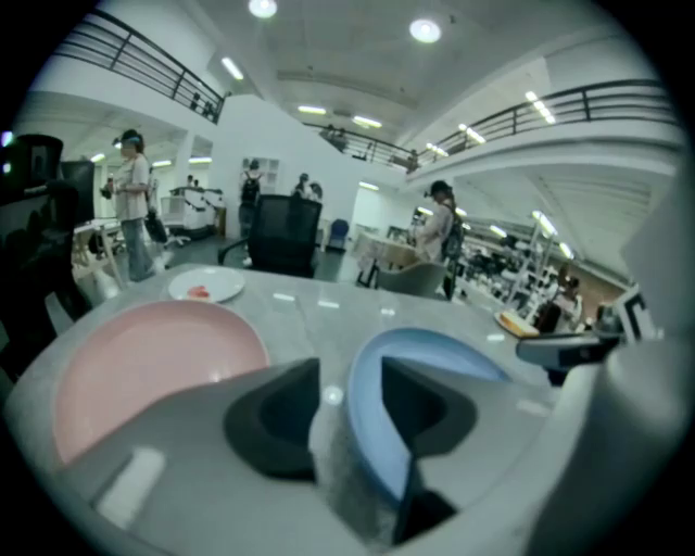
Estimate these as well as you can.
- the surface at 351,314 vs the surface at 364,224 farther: the surface at 364,224
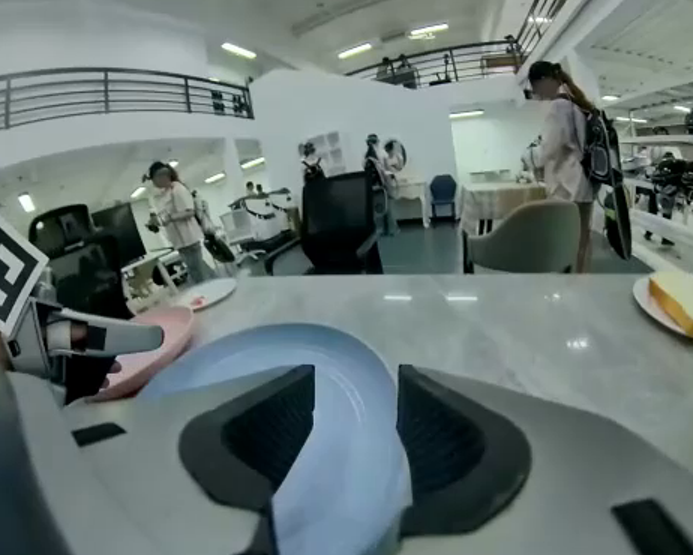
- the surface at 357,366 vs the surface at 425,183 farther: the surface at 425,183
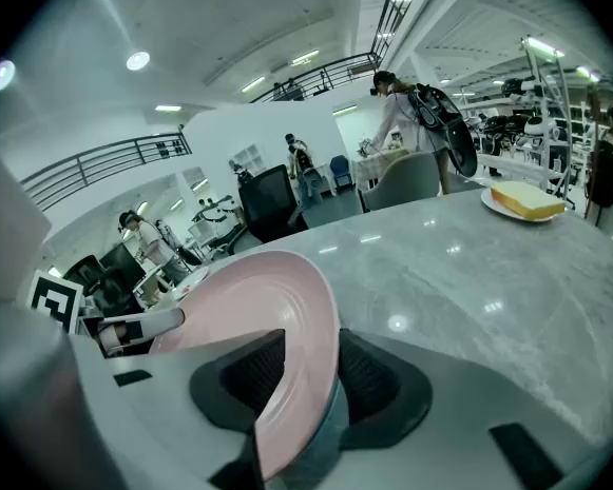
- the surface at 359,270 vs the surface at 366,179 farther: the surface at 366,179
